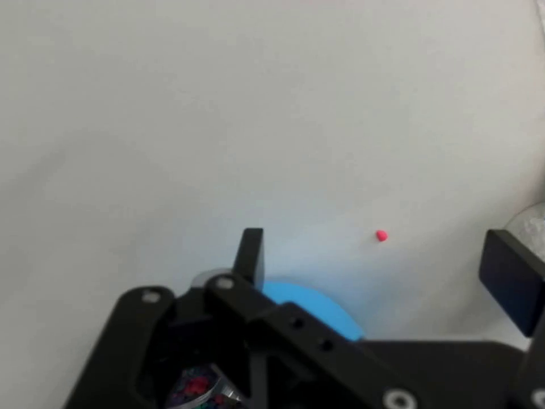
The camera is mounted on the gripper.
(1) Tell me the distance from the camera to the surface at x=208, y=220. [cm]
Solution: Its depth is about 25.4 cm.
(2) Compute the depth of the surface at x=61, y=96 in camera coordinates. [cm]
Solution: Roughly 22.5 cm from the viewpoint.
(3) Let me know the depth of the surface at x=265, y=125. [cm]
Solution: 22.3 cm.
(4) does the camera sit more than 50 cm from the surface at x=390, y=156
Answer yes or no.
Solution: no
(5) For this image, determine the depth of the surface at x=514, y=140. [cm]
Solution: About 21.5 cm.
